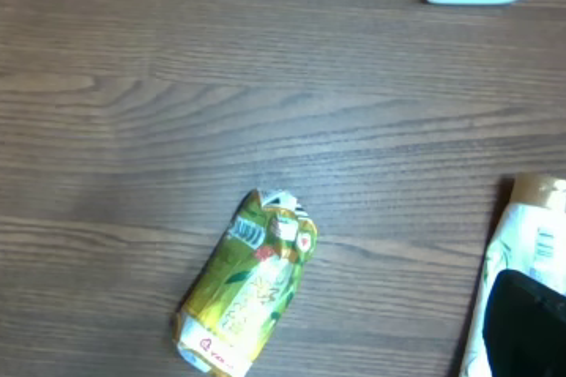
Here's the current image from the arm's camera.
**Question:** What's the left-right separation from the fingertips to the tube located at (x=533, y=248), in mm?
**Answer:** The left/right displacement of the tube located at (x=533, y=248) relative to the tool tip is 245 mm right.

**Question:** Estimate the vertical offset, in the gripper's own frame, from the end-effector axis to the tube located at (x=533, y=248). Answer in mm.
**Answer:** For the arm to point straight at the tube located at (x=533, y=248), its up/down shift in the gripper's frame is 185 mm down.

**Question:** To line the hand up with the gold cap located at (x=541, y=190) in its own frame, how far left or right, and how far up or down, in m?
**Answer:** To center the gold cap located at (x=541, y=190) on the tool axis, the gripper moves 0.263 m right and 0.155 m down.

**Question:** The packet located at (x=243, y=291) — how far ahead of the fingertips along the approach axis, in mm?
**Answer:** The fingertips would draw even with the packet located at (x=243, y=291) after a forward move of 202 mm.

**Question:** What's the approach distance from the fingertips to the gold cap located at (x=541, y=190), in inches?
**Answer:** The forward distance from the fingertips along the approach axis to the gold cap located at (x=541, y=190) is 10.5 in.

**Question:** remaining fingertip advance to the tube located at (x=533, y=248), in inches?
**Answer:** The approach-axis offset between the TCP and the tube located at (x=533, y=248) is 9.1 in.

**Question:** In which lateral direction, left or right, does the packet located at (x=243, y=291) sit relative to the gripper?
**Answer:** To line up with the packet located at (x=243, y=291), the gripper must shift right.

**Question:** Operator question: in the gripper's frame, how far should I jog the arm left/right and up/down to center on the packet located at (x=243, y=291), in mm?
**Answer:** The sideways and vertical offset from the gripper's axis to the packet located at (x=243, y=291) is 24 mm right and 197 mm down.

